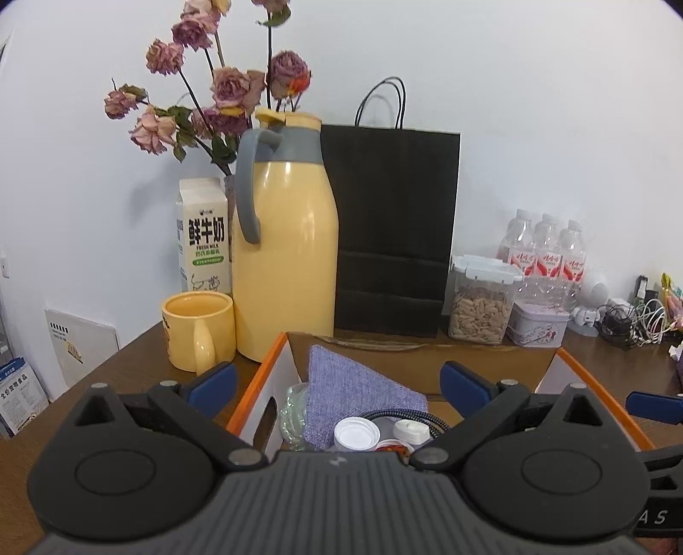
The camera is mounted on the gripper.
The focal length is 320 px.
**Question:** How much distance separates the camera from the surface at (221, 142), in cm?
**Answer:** roughly 47.4 cm

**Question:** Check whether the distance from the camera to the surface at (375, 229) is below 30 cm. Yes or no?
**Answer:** no

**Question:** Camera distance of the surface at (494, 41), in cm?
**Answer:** roughly 44.5 cm

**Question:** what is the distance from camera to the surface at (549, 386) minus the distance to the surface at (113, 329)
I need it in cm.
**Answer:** roughly -43.8 cm

